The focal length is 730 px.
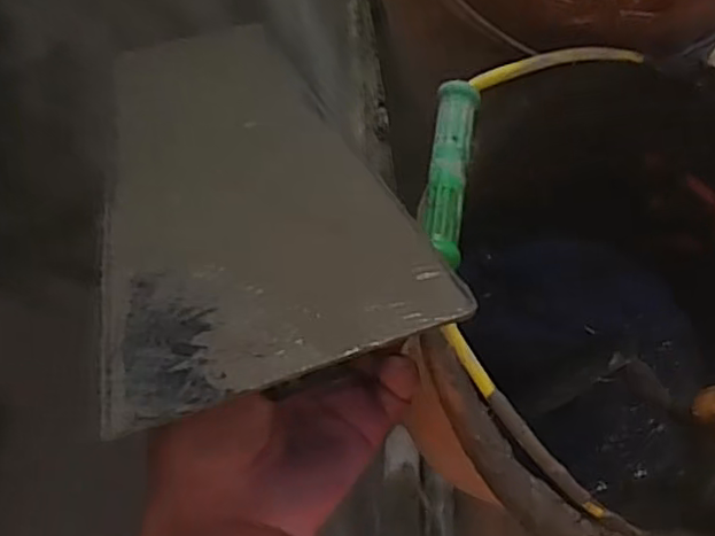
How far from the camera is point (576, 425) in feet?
1.771

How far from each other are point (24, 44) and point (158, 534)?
30.08 inches

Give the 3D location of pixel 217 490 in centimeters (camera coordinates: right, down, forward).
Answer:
(-4.8, 8.2, 27.6)

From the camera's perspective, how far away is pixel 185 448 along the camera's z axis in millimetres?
278

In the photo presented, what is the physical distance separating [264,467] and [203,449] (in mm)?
24

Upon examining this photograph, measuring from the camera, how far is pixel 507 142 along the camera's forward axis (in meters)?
0.473

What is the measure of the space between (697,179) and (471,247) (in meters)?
0.162

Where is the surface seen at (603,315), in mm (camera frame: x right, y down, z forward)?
(188, 36, 525)

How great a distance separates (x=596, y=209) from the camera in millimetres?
497

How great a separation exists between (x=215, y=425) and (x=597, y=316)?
33.7 cm

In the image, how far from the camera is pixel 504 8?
404 mm

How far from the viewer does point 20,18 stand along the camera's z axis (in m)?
0.899

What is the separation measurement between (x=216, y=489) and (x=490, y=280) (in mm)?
296

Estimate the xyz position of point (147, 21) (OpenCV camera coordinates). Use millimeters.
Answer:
(-284, -349, 1177)

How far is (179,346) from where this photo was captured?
24.9 centimetres

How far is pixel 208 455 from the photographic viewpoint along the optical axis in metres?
0.279

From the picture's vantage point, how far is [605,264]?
0.514 metres
